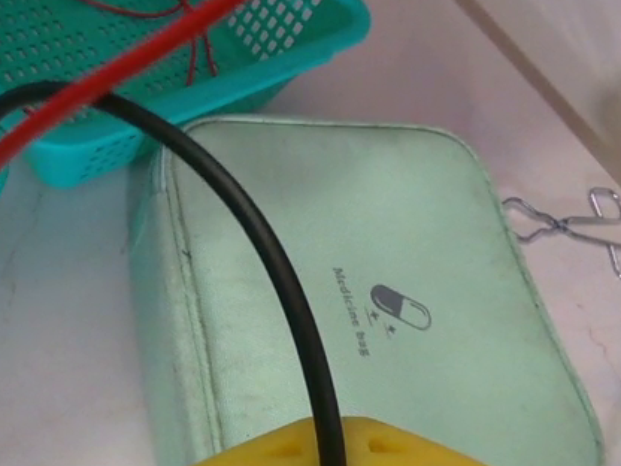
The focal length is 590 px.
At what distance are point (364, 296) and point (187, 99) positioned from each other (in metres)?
0.142

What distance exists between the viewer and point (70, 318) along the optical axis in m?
0.340

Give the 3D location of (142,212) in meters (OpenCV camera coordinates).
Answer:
(-0.094, -0.011, 0.331)

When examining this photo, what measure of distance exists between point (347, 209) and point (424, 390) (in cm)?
11.0

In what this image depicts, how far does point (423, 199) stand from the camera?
0.371 meters

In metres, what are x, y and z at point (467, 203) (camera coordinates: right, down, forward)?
(0.103, -0.019, 0.382)

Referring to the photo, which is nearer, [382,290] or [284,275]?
[284,275]

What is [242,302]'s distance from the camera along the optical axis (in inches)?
11.34

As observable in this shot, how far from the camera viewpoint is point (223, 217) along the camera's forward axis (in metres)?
0.306

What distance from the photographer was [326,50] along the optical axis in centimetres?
37.8

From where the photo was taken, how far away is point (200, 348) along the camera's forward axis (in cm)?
27.3

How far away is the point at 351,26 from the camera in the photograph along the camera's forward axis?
400 mm

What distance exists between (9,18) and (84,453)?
0.306 metres

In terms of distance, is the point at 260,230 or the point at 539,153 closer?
the point at 260,230

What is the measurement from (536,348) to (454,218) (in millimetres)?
93

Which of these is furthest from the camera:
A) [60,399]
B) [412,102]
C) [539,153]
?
[539,153]

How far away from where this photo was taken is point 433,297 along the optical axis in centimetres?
34.1

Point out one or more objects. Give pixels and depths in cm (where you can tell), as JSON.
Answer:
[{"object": "pouch", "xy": [447, 321], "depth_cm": 33.6}, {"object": "teal basket", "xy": [297, 15], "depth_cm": 44.2}, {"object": "red cable", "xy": [148, 61]}, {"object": "black cable", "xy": [253, 232]}]
